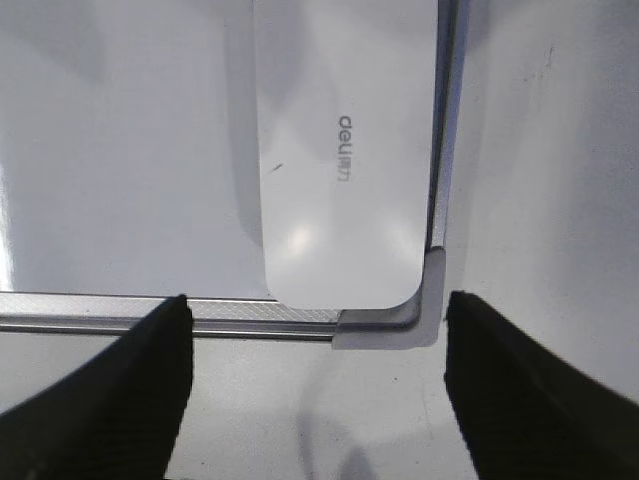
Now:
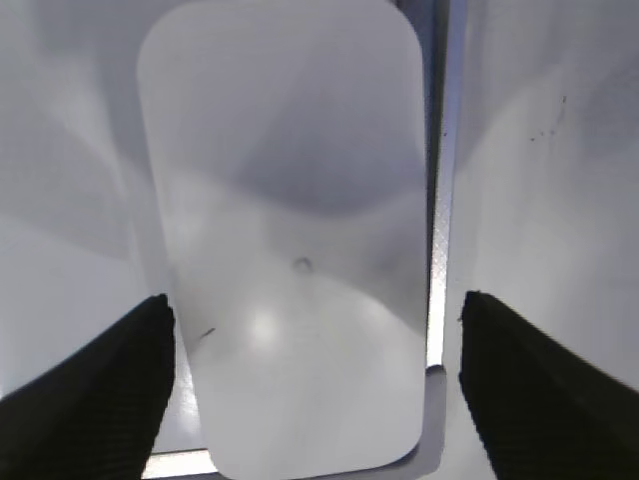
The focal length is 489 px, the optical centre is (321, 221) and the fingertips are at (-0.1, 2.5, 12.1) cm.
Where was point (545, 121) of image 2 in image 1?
[536, 65]
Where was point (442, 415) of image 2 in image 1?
[441, 286]
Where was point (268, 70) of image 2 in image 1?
out of view
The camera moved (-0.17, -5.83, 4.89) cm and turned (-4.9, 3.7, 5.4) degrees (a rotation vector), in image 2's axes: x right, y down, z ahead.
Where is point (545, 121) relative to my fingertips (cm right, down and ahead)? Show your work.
In image 1: (536, 65)
Lens distortion: small
Corrected for the turn = (536, 65) rotated by (4.9, -3.7, -5.4) degrees = (488, 4)
Parallax in y = 4 - 121 = -117 px
Pixels from centre = 4 - 221 = -217 px
Depth = (focal length × move down - pixels from centre × move ahead) / parallax = (489 × (-5.83) - (-217) × 4.89) / (-117) = (-2850.87 - (-1061.13)) / (-117) = -1789.74 / (-117) = 15.3 cm
Right of the camera = (x - centre x) × depth / focal length = (545 - 321) × 15.3 / 489 = 7.0 cm
Down from the camera = (y - centre y) × depth / focal length = (121 - 221) × 15.3 / 489 = -3.1 cm
Offset = (right, down, depth) - fingertips = (7.0, -3.1, 15.3) - (-0.1, 2.5, 12.1) = (7.1, -5.6, 3.2) cm
Would the fingertips close on that exact spot? no
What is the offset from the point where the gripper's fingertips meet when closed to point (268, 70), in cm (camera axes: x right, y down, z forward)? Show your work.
In image 1: out of view, so can't triangulate
Depth ≈ 10.4 cm
Right of the camera = (x - centre x) × depth / focal length = (268 - 321) × 10.4 / 489 = -1.1 cm
Down from the camera = (y - centre y) × depth / focal length = (70 - 221) × 10.4 / 489 = -3.2 cm
Offset = (right, down, depth) - fingertips = (-1.1, -3.2, 10.4) - (-0.1, 2.5, 12.1) = (-1.0, -5.7, -1.7) cm
Would the fingertips close on that exact spot? no
